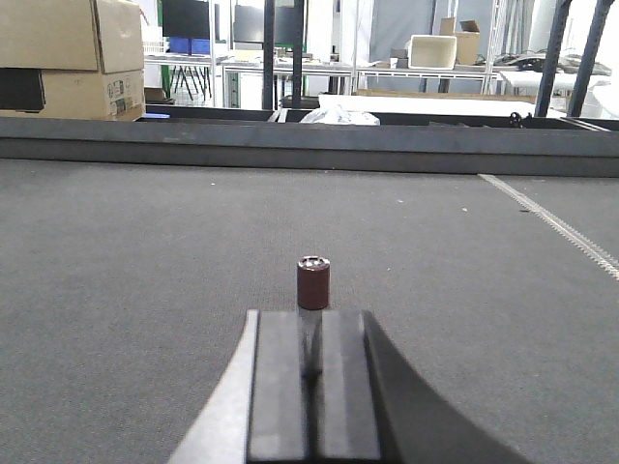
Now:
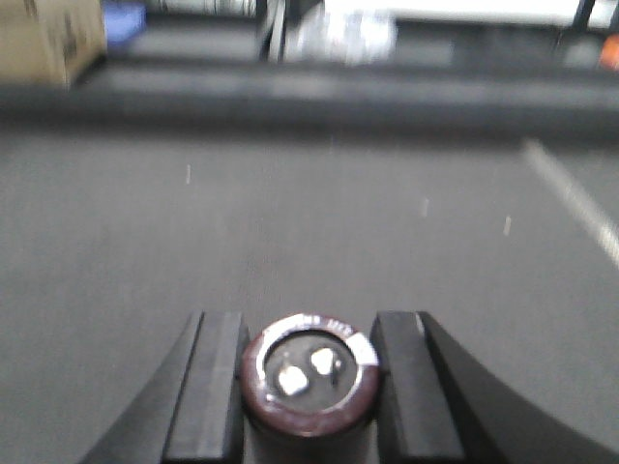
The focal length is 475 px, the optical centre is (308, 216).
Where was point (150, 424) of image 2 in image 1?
on the gripper
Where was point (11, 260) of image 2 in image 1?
[77, 218]
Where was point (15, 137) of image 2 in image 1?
[74, 164]
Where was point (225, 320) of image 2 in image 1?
on the gripper
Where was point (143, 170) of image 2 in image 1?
[176, 180]
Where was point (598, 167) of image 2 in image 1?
[541, 185]
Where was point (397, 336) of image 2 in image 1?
on the gripper
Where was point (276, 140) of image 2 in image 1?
[281, 166]
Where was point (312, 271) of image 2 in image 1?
[310, 227]
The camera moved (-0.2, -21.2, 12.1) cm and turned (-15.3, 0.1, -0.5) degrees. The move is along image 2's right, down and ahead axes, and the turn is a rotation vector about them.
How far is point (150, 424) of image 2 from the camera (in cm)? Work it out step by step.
In image 1: it moves with the camera, so can't triangulate
Depth ~ 7.5 cm
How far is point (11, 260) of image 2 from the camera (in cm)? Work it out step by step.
In image 1: (77, 218)
Lens distortion: small
Without the rotation = (77, 218) rotated by (15.3, -0.1, 0.5) degrees = (68, 86)
Disparity in y = 86 - 260 = -174 px
Pixels from centre = 86 - 216 = -130 px
Depth = (focal length * move down - pixels from centre * move ahead) / disparity = (475 * (-21.2) - (-130) * 12.1) / (-174) = (-10070 - (-1573)) / (-174) = -8497 / (-174) = 48.8 cm
